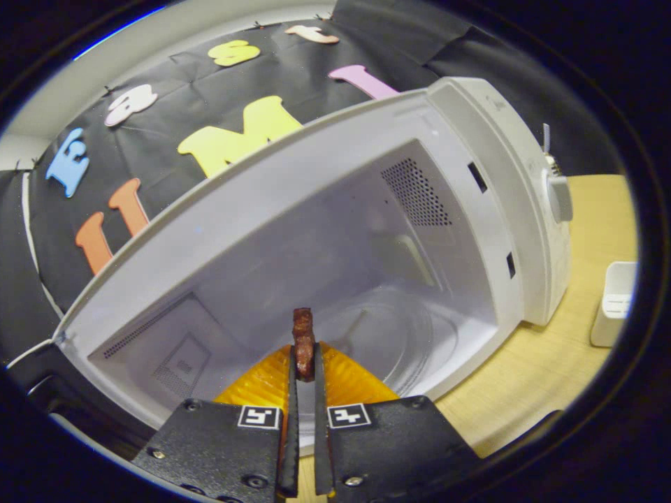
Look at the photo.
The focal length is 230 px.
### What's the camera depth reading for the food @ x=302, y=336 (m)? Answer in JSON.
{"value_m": 0.126}

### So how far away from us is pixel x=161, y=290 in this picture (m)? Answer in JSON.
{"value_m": 0.080}

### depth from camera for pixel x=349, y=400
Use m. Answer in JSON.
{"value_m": 0.072}

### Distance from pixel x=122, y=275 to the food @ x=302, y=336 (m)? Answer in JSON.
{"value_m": 0.111}

